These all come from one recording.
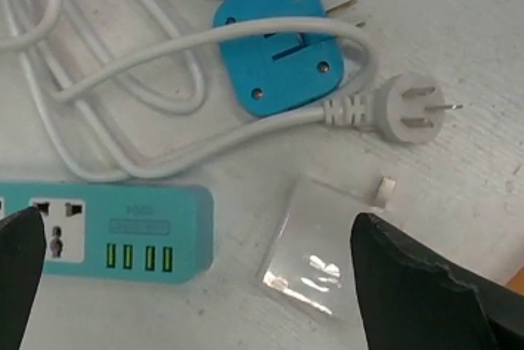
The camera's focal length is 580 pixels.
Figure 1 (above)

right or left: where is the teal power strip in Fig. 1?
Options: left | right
left
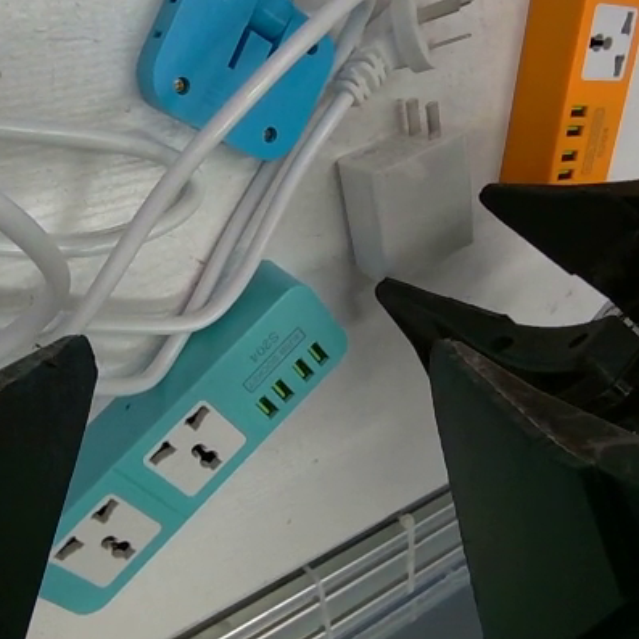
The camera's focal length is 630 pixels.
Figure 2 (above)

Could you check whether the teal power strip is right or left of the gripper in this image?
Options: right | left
left
